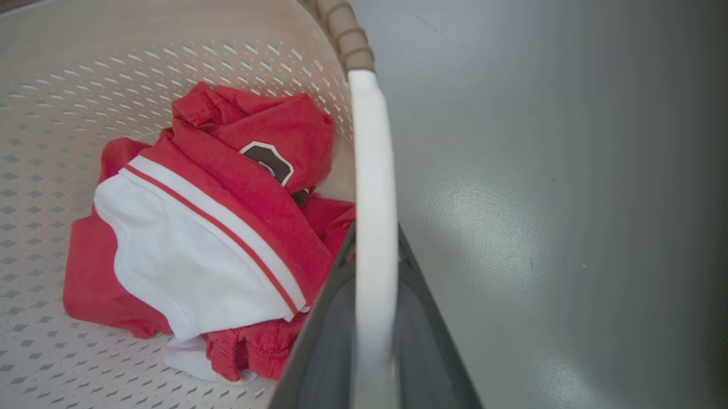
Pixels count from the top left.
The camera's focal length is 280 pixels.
[INFO] camera proximity the surface at 240,263 vs the surface at 448,236: the surface at 240,263
[INFO] camera proximity the surface at 583,304 vs the surface at 290,241: the surface at 290,241
[INFO] camera proximity the surface at 303,255 vs the surface at 108,137: the surface at 303,255
[INFO] depth at the surface at 500,27: 8.4in
[INFO] estimated 3D distance, the surface at 108,137 to the surface at 500,27: 12.5in
